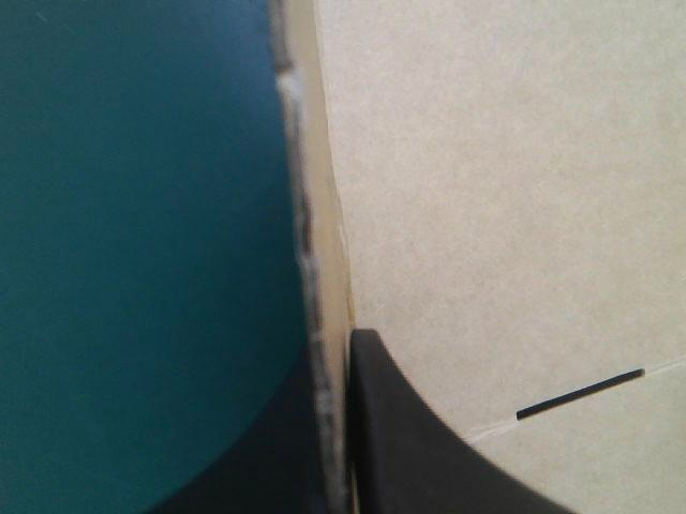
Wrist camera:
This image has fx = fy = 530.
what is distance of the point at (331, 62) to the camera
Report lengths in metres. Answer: 0.219 metres
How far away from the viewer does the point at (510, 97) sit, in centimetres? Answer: 22.1 centimetres
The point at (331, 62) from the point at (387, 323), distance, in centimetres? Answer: 11.7 centimetres
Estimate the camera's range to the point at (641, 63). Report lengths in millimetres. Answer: 217 millimetres
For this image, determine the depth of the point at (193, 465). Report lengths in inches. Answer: 10.0 inches
